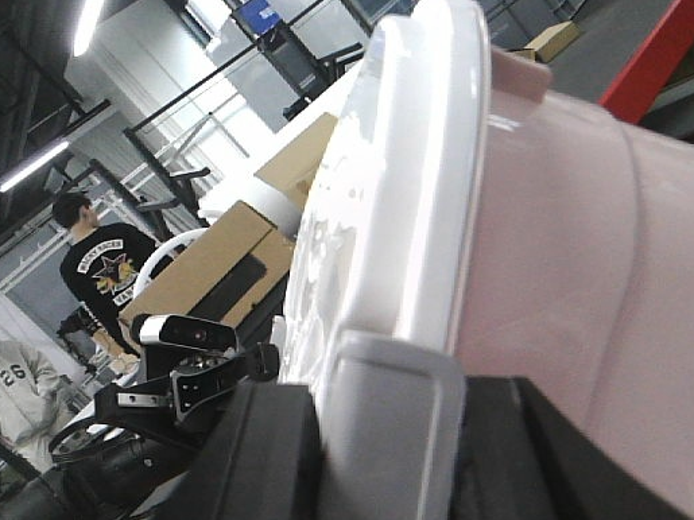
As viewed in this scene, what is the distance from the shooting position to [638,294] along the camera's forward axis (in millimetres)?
118

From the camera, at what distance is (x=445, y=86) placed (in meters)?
0.110

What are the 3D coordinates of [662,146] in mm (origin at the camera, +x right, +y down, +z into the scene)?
(69, -25, 146)

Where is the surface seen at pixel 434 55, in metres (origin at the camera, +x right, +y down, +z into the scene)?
(0.015, -0.035, 0.113)

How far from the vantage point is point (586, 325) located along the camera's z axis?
0.373ft

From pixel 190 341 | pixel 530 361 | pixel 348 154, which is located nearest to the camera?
pixel 530 361

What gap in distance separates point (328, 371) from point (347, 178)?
2.25 inches

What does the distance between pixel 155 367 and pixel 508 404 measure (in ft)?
1.304

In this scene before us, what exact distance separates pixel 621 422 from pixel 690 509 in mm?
29

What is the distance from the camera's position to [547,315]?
112mm

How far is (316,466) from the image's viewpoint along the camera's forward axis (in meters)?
0.091

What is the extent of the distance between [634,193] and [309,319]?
0.080 m

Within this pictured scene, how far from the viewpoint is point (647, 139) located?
0.145 meters

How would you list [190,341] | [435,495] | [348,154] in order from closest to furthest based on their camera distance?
[435,495], [348,154], [190,341]

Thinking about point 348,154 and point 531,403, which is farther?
point 348,154

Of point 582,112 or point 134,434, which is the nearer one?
point 582,112

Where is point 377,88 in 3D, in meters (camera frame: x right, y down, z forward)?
(0.006, -0.033, 0.127)

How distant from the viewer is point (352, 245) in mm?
118

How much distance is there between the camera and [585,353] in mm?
114

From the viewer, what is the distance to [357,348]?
0.092 meters

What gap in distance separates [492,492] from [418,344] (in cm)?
2.1

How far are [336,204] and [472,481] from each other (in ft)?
0.259
